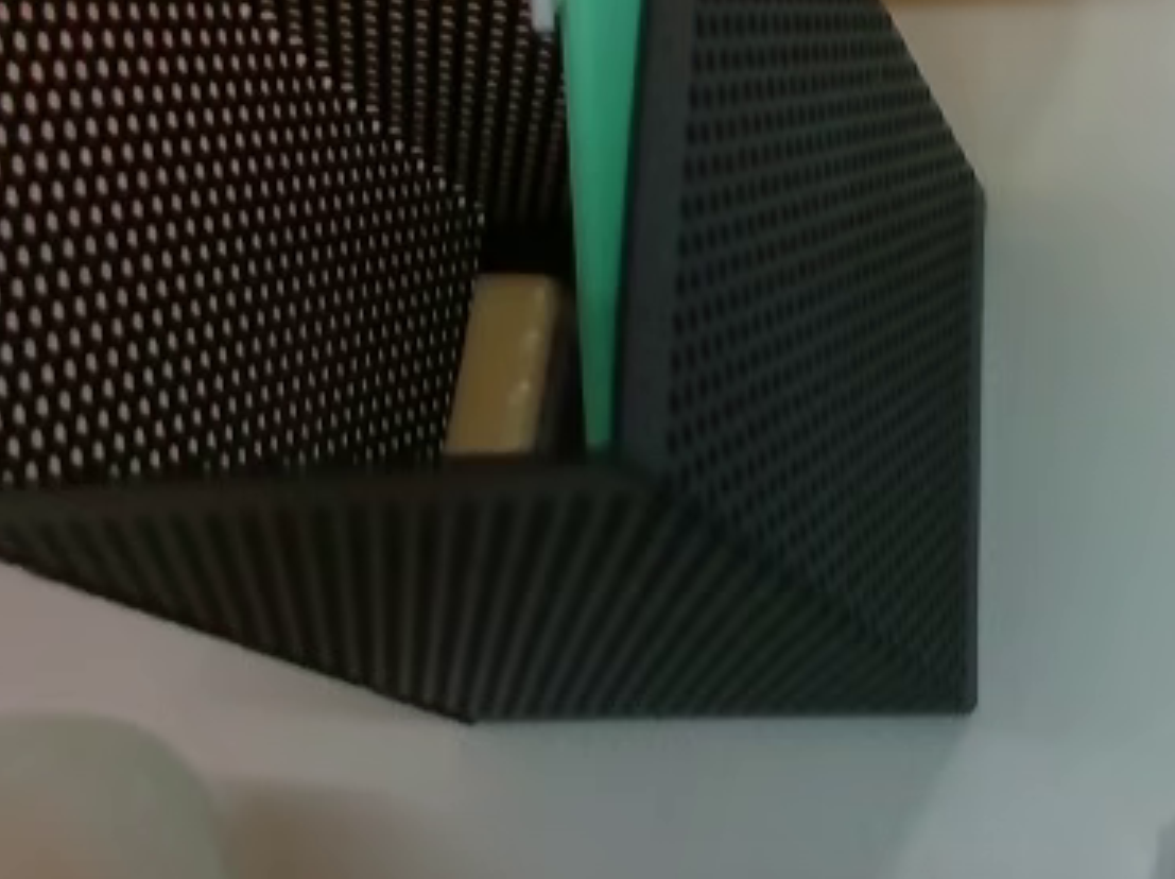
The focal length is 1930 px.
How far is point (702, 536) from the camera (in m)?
0.16
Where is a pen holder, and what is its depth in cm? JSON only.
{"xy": [224, 128], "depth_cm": 21.3}
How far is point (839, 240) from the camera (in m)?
0.19
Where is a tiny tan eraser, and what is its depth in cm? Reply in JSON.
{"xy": [514, 313], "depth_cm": 24.2}
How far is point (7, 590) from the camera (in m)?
0.29
